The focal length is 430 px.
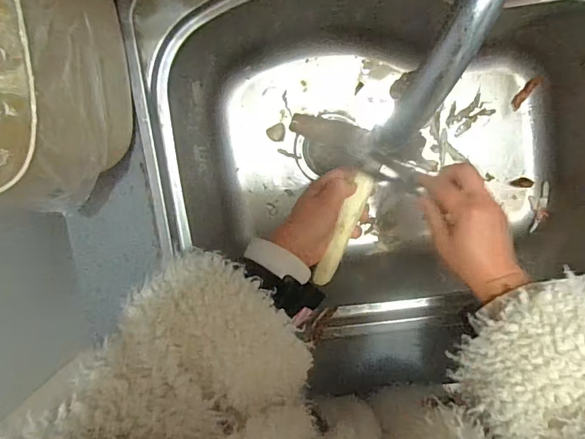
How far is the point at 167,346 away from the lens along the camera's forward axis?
0.327 m

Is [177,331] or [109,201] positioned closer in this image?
[177,331]

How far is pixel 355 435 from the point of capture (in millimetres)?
359

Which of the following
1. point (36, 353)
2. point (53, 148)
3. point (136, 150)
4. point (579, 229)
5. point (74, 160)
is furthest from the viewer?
point (36, 353)

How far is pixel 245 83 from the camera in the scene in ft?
2.096

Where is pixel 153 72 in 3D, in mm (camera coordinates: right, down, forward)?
(-155, -166, 476)

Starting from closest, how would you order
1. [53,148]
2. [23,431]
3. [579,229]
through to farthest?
[23,431], [53,148], [579,229]

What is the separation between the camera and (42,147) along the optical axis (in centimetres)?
30.7

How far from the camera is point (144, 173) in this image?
491 millimetres

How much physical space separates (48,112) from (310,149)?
0.413 meters

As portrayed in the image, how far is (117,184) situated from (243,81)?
250 millimetres

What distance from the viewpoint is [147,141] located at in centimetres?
48.4

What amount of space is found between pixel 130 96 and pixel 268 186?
0.265 metres

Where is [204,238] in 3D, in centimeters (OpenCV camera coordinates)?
(-11.2, 2.3, 55.2)

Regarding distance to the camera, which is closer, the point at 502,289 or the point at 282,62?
the point at 502,289

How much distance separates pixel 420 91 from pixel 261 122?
461 mm

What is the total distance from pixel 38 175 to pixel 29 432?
0.173 metres

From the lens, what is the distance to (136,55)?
0.470m

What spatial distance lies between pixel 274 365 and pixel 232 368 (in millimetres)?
38

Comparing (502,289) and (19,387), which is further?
(19,387)

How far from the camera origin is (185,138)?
526 mm

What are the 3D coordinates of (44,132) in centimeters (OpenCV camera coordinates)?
(-17.5, -6.2, 30.5)

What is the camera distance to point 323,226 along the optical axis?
1.390ft
